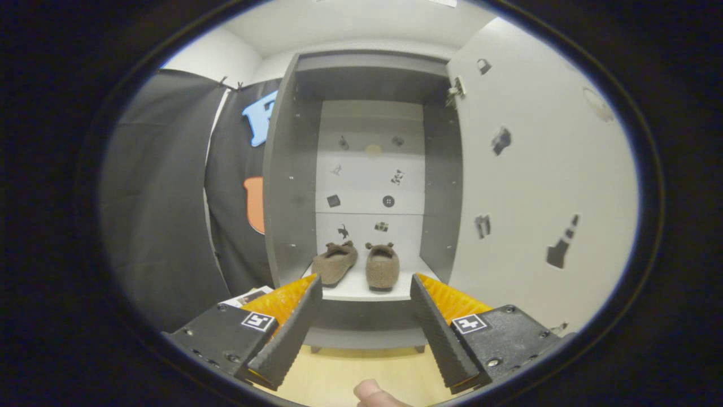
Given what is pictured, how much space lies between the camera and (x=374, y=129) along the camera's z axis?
0.57 meters

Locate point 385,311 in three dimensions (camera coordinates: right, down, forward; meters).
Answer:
(0.059, 0.383, 0.526)

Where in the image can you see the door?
(541, 186)

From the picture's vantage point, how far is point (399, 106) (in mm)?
557

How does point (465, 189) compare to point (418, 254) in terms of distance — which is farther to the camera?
point (418, 254)

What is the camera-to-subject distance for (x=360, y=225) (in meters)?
0.59

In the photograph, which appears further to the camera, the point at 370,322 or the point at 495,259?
the point at 370,322

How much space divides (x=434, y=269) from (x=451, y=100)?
1.603 feet

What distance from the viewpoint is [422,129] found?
56.8 centimetres

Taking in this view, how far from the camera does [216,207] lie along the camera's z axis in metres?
0.73

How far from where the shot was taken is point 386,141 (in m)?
0.57

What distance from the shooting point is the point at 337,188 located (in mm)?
583

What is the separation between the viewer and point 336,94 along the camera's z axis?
1.572 feet

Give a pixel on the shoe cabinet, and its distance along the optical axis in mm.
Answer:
(362, 291), 385 mm

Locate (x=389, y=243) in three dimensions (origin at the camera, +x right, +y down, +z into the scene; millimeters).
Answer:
(71, 121, 590)

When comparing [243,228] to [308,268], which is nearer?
[308,268]

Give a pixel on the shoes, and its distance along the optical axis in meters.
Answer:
[383,270], 0.369 meters

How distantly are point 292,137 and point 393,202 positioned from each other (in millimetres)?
374

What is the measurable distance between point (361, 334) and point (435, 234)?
0.39m

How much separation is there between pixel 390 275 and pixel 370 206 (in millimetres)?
280
